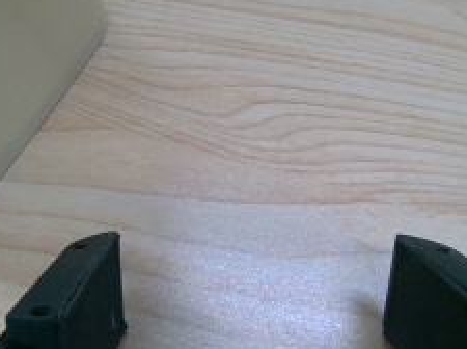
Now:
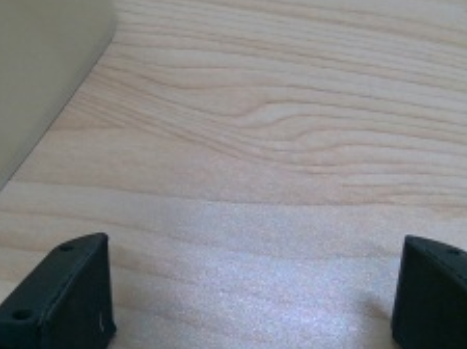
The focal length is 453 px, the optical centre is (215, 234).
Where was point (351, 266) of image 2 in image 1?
[337, 264]
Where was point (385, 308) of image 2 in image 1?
[371, 305]
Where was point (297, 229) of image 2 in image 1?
[284, 227]
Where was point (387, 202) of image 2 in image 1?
[372, 200]
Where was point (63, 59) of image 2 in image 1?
[52, 61]
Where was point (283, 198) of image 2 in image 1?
[270, 197]
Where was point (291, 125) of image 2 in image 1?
[279, 125]
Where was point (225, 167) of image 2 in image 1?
[212, 166]
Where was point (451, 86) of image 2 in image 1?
[438, 85]
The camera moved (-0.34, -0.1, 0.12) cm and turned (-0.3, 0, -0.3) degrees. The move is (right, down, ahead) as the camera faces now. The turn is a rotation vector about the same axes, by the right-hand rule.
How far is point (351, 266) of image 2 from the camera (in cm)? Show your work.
Match in image 1: (337, 264)
Lens distortion: small
Corrected for the turn = (337, 264) rotated by (0.3, 0, 0.3) degrees = (337, 262)
Parallax in x = 337 − 351 = -14 px
Pixels from centre = 337 − 215 = 122 px
Depth = (focal length × move right − pixels from centre × move ahead) ÷ parallax = (453 × (-0.34) − 122 × 0.12) ÷ (-14) = (-154.02 − 14.64) ÷ (-14) = -168.66 ÷ (-14) = 12.0 cm
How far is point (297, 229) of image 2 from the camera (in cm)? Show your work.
Match in image 1: (284, 227)
Lens distortion: small
Corrected for the turn = (284, 227) rotated by (0.3, 0, 0.3) degrees = (284, 225)
Parallax in x = 284 − 297 = -13 px
Pixels from centre = 284 − 215 = 69 px
Depth = (focal length × move right − pixels from centre × move ahead) ÷ parallax = (453 × (-0.34) − 69 × 0.12) ÷ (-13) = (-154.02 − 8.28) ÷ (-13) = -162.3 ÷ (-13) = 12.5 cm
